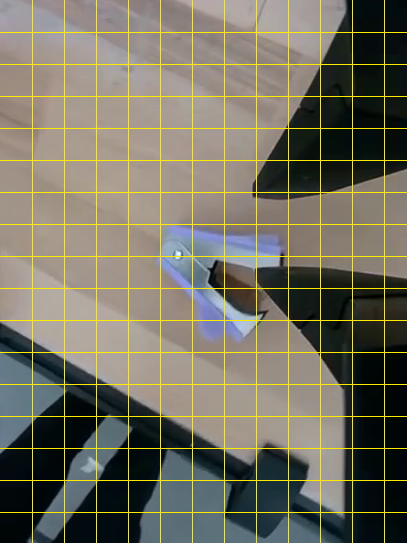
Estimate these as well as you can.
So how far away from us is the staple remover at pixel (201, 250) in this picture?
15.9 cm
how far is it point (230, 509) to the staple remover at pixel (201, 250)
14.8 cm
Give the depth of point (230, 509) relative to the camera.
20.1 cm
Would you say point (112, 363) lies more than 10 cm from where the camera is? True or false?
True
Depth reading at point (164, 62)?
15.3 cm
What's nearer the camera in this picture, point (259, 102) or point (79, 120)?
Point (259, 102)
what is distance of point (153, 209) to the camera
17.1 cm
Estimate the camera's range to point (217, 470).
20.5 cm
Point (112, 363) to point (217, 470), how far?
8.4 cm
